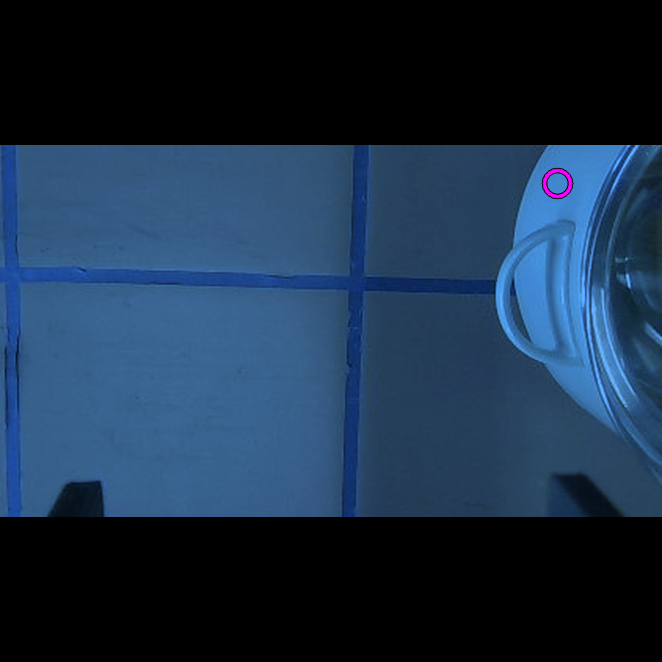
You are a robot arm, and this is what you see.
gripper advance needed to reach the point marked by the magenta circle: 25cm
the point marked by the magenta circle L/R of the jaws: right
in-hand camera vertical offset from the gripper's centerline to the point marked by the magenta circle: 6cm up
